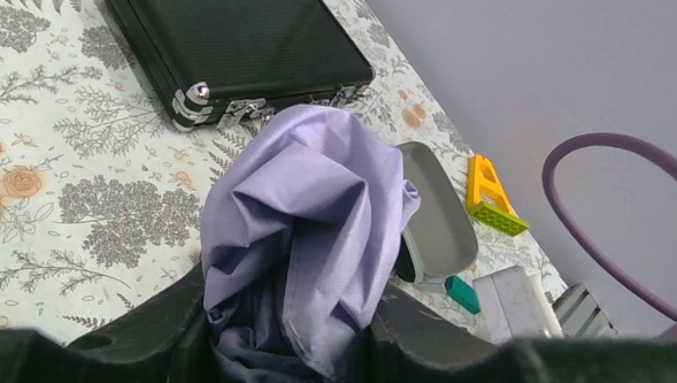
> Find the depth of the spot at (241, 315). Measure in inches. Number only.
3.8
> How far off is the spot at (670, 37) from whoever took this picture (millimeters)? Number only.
693
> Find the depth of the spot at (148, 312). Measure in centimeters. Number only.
8.4
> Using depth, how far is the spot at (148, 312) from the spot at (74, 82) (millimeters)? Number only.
451
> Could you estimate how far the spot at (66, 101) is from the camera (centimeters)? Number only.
43.8
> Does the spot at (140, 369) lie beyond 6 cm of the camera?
No.
